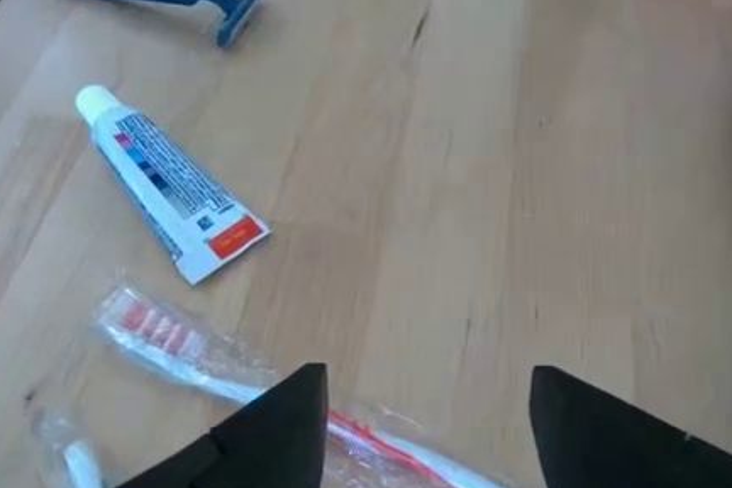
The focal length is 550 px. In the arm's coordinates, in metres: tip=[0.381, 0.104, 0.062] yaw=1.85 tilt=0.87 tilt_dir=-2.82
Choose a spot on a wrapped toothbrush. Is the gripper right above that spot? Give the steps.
Wrapped toothbrush: pixel (351, 438)
Spot straight below the gripper: (429, 462)
Gap right in the picture: about -0.024 m
Gap up in the picture: about 0.008 m
Picture right, in the arm's axes = (cos(yaw), sin(yaw)) = (cos(1.85), sin(1.85)) = (-0.276, 0.961)
Picture up, in the arm's axes = (-sin(yaw), cos(yaw)) = (-0.961, -0.276)
Move = gap right * picture right + gap up * picture up = -0.024 * (-0.276, 0.961) + 0.008 * (-0.961, -0.276) = (-0.001, -0.025) m
Target = tip + move = (0.381, 0.104) + (-0.001, -0.025) = (0.380, 0.079) m
Distance to move = sqrt((-0.001)^2 + (-0.025)^2) = 0.025 m
Lined up (within 0.02 m)? 0.025 >= 0.02, so no
